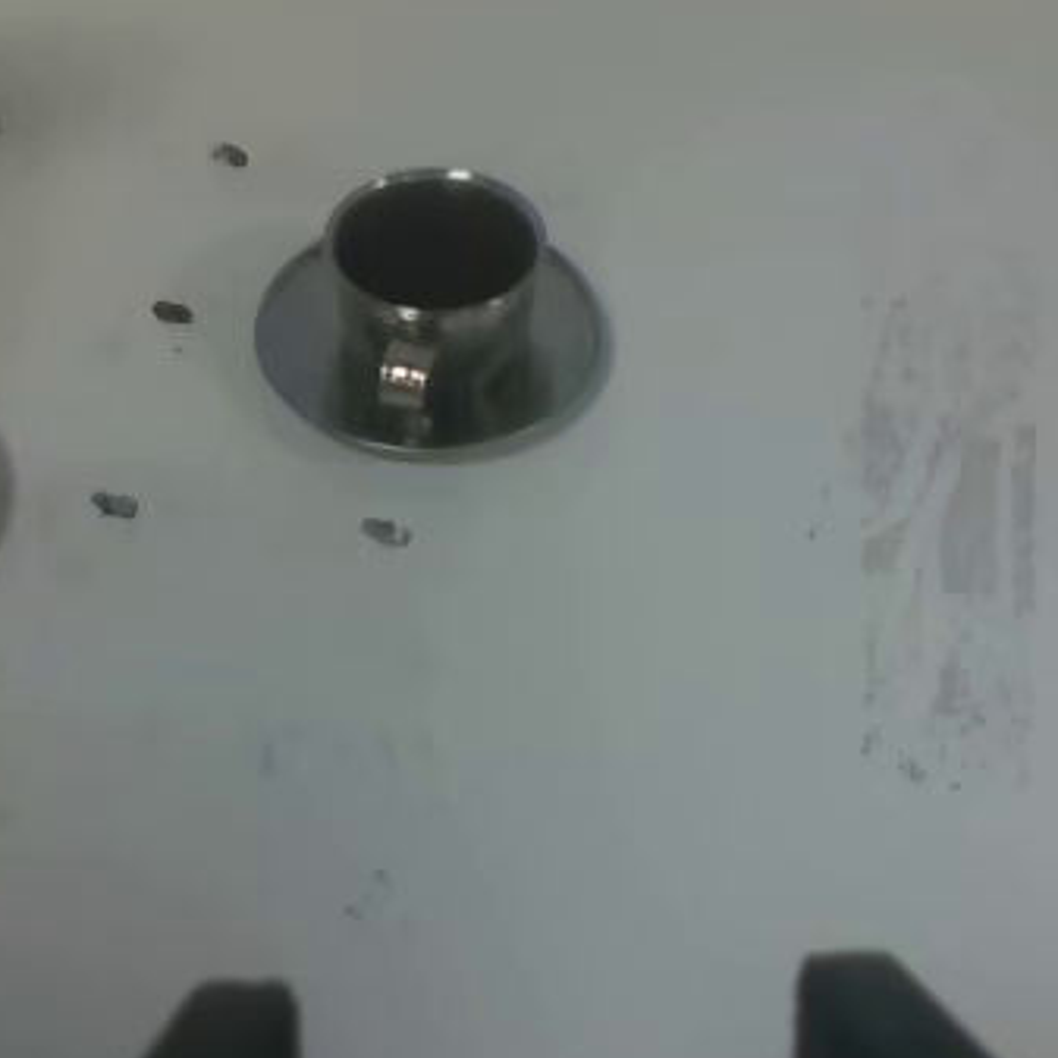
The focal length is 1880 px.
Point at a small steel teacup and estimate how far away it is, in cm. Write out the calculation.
Pixel: (434, 252)
Opposite edges: (344, 319), (545, 231)
Apparent span = √((545 - 344)² + (319 - 231)²) = 219 px
Actual span ≈ 5.9 cm
Distance from the camera = focal length × actual span / apparent span = 1880 × 5.9 / 219 = 50.6 cm
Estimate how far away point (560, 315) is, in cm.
52.2
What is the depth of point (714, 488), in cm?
49.2
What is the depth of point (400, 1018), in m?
0.394
